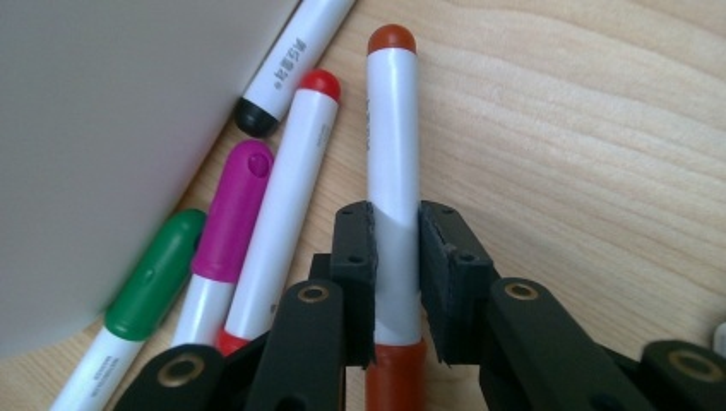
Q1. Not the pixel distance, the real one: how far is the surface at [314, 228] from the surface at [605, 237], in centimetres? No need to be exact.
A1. Somewhere around 9 cm.

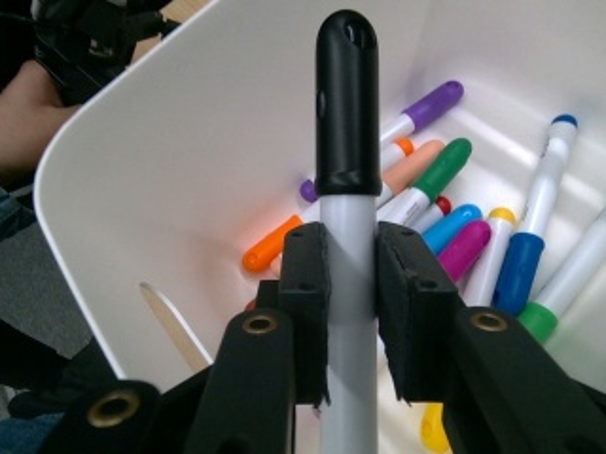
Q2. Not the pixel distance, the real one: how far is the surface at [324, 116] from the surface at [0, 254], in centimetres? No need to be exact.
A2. Somewhere around 136 cm.

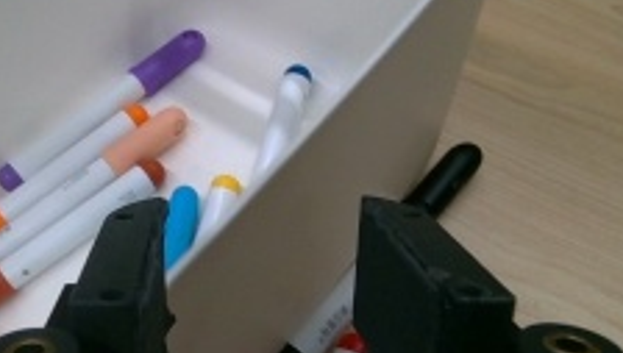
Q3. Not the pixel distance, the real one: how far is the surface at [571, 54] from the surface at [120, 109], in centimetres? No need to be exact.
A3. Somewhere around 23 cm.

